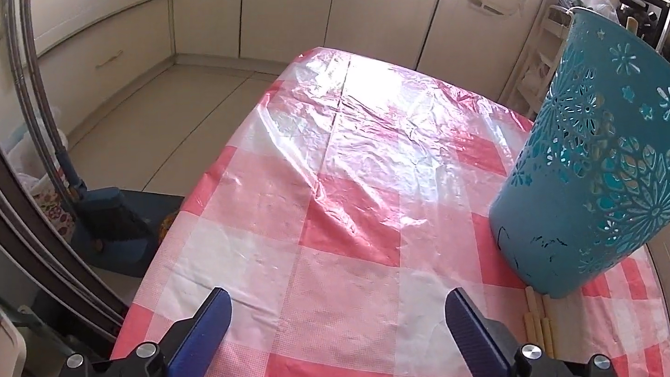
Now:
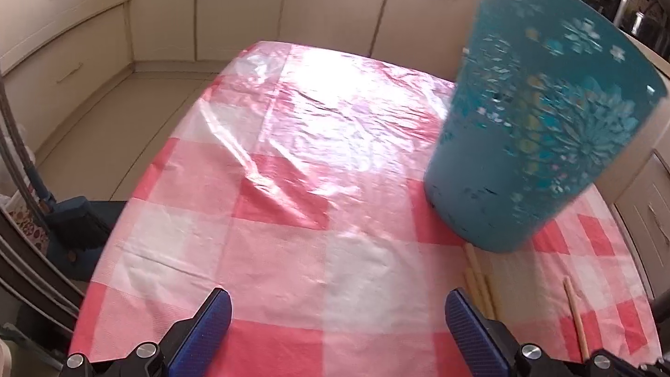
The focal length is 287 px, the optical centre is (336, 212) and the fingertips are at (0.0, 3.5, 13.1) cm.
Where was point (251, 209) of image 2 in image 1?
[320, 238]
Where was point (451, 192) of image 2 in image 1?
[521, 237]
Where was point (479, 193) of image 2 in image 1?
[551, 243]
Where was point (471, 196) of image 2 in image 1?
[542, 244]
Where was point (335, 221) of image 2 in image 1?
[407, 258]
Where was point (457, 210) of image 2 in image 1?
[525, 256]
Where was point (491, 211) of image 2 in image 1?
[558, 261]
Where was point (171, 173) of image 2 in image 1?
[228, 186]
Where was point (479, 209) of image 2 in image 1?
[547, 258]
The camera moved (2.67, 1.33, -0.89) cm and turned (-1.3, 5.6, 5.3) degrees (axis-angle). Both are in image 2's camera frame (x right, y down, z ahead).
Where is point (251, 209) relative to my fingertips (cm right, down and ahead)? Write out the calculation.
Match in image 1: (320, 238)
Lens distortion: too large to triangulate
Depth ≈ 15.7 cm
Right of the camera ≈ -4.8 cm
Down from the camera ≈ -0.2 cm
From the fingertips = (right, down, depth) - fingertips = (-4.8, -0.2, 15.7) - (0.0, 3.5, 13.1) = (-4.8, -3.7, 2.6) cm
Between the fingers? no
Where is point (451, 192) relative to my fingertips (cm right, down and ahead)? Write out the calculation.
Match in image 1: (521, 237)
Lens distortion: too large to triangulate
Depth ≈ 17.1 cm
Right of the camera ≈ 7.3 cm
Down from the camera ≈ -1.3 cm
From the fingertips = (right, down, depth) - fingertips = (7.3, -1.3, 17.1) - (0.0, 3.5, 13.1) = (7.3, -4.8, 4.0) cm
Between the fingers? no
